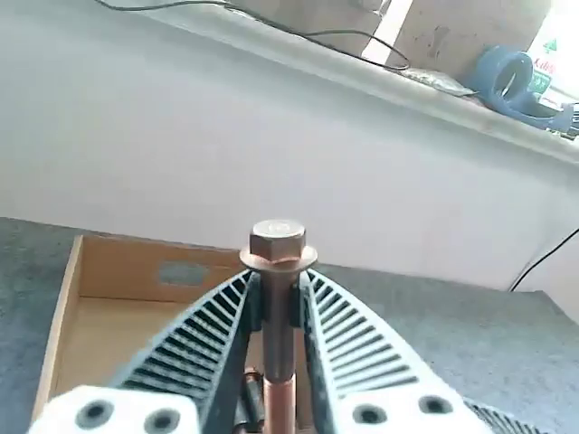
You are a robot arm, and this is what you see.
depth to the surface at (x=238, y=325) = 9.9 centimetres
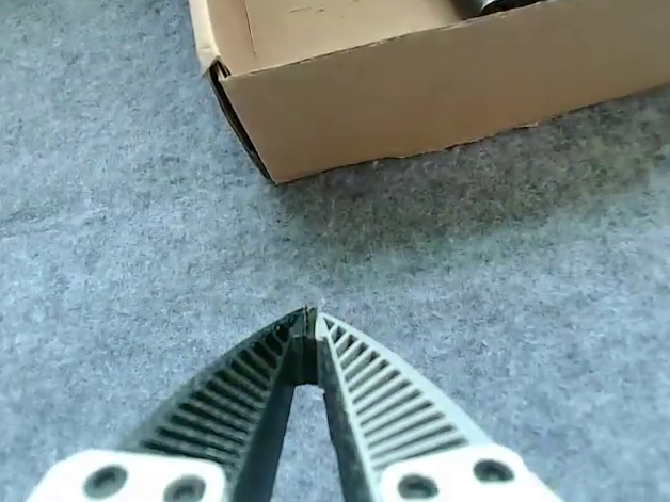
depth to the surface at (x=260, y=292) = 16.4 centimetres
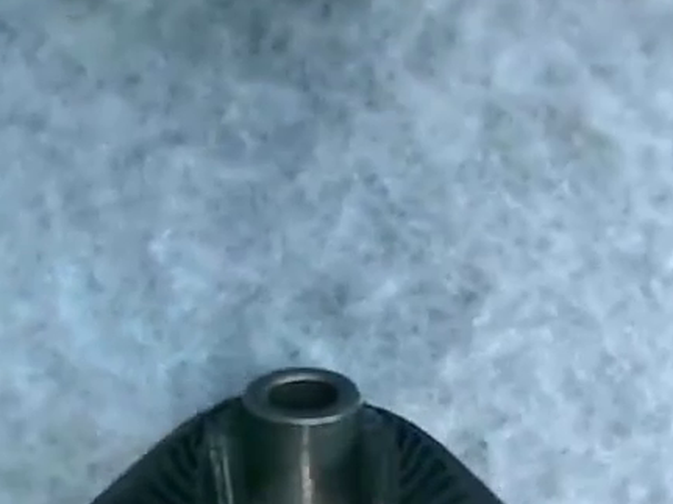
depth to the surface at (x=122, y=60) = 10.8 centimetres
